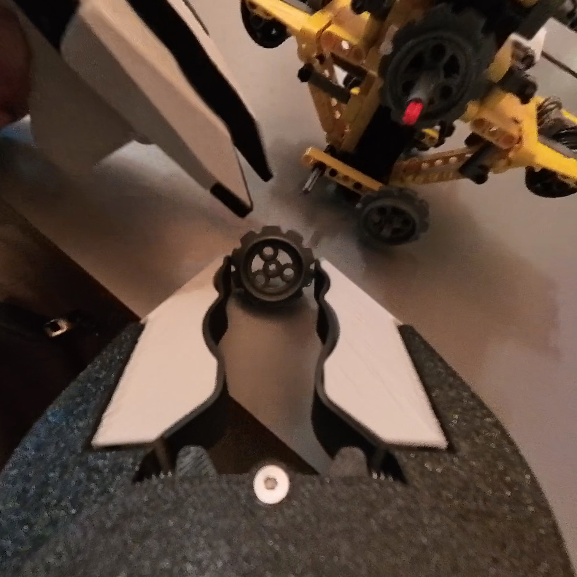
**Question:** please estimate depth for the surface at (104, 195)
(A) 0.16 m (B) 0.26 m
**Answer:** A

**Question:** distance from camera to the surface at (248, 396)?
(A) 0.28 m (B) 0.13 m
**Answer:** B

**Question:** distance camera the surface at (266, 423)
(A) 0.23 m (B) 0.13 m
**Answer:** B

**Question:** please estimate depth for the surface at (431, 199)
(A) 0.11 m (B) 0.32 m (C) 0.23 m (D) 0.16 m
**Answer:** C

